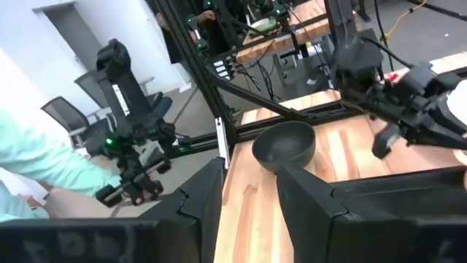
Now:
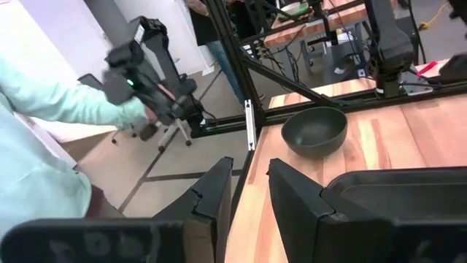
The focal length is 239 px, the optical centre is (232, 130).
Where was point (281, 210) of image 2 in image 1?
on the gripper
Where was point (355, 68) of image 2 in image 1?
[326, 78]
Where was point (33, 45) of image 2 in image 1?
out of view
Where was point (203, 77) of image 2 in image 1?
[180, 93]
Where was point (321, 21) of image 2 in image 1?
[289, 36]
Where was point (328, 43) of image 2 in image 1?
[299, 55]
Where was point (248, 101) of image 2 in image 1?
[219, 119]
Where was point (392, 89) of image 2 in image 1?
[356, 100]
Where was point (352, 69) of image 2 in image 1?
[323, 79]
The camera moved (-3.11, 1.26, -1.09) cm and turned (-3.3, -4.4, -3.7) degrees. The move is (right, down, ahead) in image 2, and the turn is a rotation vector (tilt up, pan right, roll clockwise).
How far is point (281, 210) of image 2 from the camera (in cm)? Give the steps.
Match in image 1: it moves with the camera, so can't triangulate
Depth by eye ≈ 8.9 cm
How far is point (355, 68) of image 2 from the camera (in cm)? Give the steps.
Match in image 1: (326, 78)
Lens distortion: small
With the camera's turn undone = (326, 78) rotated by (3.3, 4.4, 3.7) degrees = (353, 68)
Parallax in x = 353 - 355 = -2 px, too small to triangulate
Depth by eye ≈ 227.0 cm
